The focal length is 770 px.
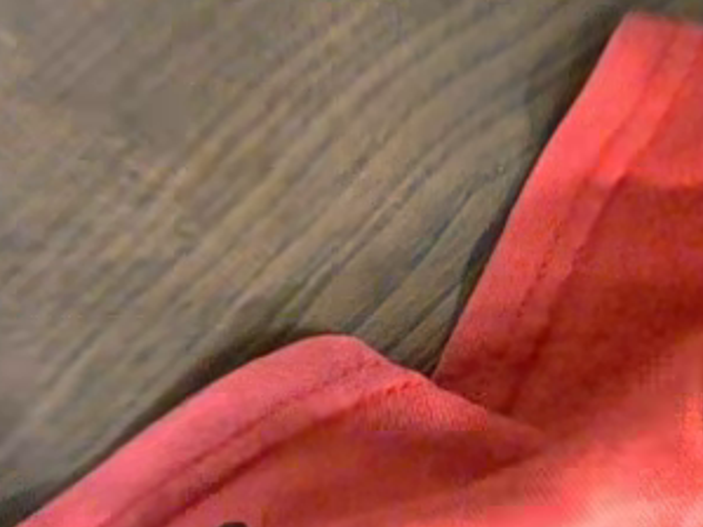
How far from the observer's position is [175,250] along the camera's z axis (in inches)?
5.37

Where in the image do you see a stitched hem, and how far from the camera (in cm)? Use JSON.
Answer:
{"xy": [544, 196], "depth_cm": 13.3}

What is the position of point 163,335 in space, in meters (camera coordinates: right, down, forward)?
(-0.031, 0.012, 0.138)

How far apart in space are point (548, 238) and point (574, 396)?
0.029 meters

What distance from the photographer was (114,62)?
13.3 cm

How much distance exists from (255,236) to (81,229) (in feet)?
0.092

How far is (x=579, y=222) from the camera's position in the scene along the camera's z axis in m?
0.133

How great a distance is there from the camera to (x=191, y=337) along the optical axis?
0.138 m

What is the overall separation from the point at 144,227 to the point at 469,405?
63 mm

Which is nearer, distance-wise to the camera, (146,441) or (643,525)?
(643,525)

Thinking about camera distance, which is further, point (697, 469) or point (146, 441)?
point (146, 441)

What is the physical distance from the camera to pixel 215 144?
0.441 ft

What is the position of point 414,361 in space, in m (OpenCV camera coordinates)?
(0.012, 0.018, 0.138)

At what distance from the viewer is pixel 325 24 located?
5.20 inches

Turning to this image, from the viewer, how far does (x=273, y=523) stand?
0.130m

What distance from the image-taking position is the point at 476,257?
0.136m

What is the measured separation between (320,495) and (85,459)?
0.042m
